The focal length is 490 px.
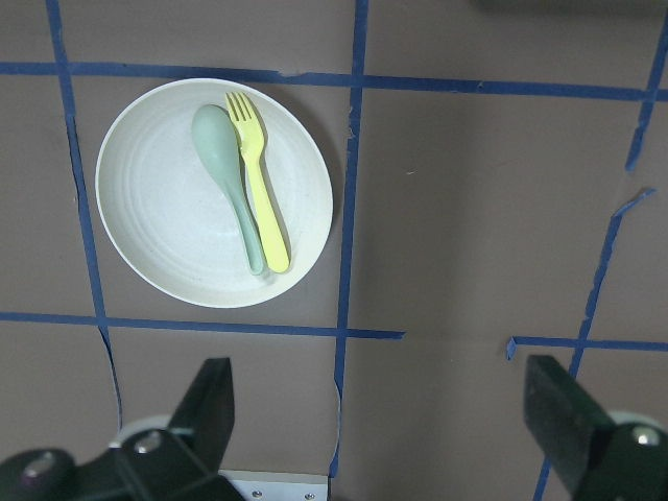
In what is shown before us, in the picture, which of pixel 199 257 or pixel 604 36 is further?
pixel 199 257

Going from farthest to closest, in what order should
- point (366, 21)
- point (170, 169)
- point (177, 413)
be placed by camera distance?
point (170, 169) → point (366, 21) → point (177, 413)

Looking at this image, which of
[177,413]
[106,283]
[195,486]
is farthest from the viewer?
[106,283]

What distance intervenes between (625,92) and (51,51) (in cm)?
46.7

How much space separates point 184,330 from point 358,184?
0.752 feet

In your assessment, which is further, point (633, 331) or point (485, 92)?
point (633, 331)

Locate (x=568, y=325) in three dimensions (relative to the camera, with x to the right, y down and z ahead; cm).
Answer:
(22.2, 7.5, 48.0)

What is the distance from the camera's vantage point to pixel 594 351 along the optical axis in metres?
0.491

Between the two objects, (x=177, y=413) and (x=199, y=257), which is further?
(x=199, y=257)

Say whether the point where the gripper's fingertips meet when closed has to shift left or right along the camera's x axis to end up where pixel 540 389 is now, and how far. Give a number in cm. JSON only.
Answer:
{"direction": "right", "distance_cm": 4.2}

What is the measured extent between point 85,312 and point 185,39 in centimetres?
28.1

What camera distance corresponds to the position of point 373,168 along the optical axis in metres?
0.425

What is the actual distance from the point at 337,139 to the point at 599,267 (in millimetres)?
272

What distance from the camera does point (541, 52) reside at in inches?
15.22

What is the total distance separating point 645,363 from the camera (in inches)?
19.53

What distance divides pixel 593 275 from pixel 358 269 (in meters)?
0.221

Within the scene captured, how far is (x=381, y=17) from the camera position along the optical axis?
37.9 cm

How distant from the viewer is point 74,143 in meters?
0.420

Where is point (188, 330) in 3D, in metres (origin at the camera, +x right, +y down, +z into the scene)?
(-0.155, 0.082, 0.489)

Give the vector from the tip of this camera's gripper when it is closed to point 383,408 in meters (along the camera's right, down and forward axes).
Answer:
(0.032, 0.132, 0.363)

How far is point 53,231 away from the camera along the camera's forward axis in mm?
451

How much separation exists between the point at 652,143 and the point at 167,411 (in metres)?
0.538

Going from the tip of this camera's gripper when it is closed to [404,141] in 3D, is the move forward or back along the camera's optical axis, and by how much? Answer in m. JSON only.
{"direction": "forward", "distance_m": 0.256}

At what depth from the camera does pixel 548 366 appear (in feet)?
0.434

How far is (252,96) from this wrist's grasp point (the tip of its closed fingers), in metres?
0.287

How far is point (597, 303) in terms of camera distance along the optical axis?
0.471 meters

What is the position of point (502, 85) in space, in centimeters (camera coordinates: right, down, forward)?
(13.0, -13.3, 39.6)
